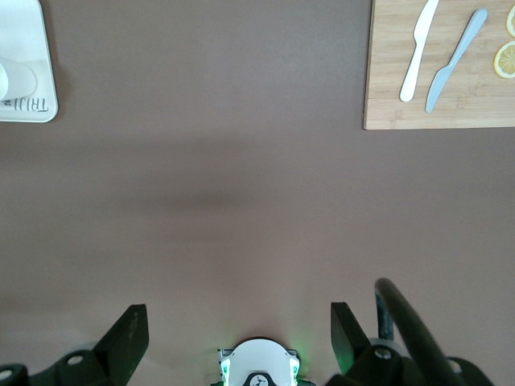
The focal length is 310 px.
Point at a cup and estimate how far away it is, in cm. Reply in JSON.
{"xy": [17, 76], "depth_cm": 50.7}
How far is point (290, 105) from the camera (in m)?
0.570
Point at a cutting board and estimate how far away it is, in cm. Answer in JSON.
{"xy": [476, 96], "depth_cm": 55.6}
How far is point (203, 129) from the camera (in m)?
0.584
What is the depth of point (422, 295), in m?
0.691
